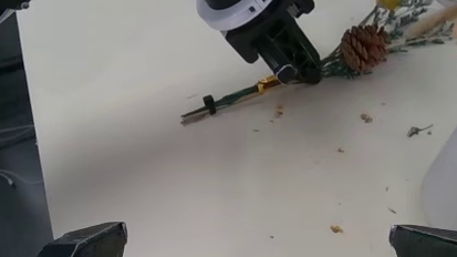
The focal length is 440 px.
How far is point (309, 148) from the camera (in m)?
0.329
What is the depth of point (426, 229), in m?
0.092
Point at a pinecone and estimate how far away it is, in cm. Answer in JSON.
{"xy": [365, 43], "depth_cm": 35.9}
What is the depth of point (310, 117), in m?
0.347
